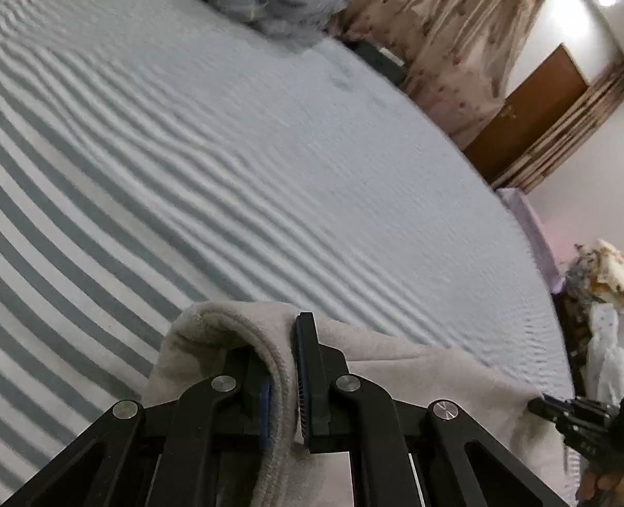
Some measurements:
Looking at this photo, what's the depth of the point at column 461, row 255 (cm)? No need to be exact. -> Around 47 cm.
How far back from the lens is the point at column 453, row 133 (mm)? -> That's 2973 mm.
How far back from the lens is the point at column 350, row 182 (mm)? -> Roughly 347 mm from the viewpoint.
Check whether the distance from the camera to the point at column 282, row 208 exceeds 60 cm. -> no
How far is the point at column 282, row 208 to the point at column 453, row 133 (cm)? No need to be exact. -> It's about 336 cm.
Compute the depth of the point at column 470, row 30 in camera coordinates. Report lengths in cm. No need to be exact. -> The point at column 470, row 30 sits about 218 cm away.
